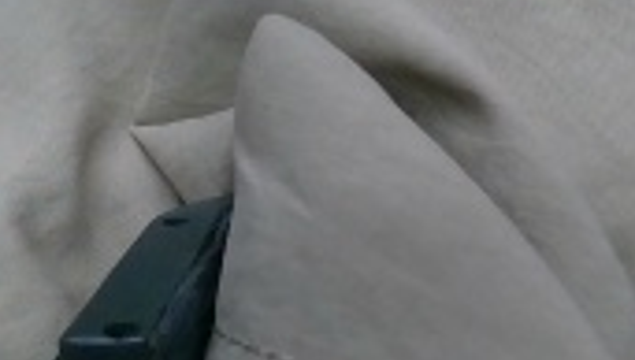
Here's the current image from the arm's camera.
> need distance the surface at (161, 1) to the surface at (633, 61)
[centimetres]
That's roughly 7.7 cm.
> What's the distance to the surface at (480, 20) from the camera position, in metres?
Around 0.131 m.
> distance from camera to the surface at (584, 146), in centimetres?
Looks like 11.3 cm.
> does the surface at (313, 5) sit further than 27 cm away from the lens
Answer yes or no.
No.
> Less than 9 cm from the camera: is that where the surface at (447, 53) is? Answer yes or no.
No.
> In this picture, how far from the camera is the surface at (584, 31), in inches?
It's 5.0 in away.
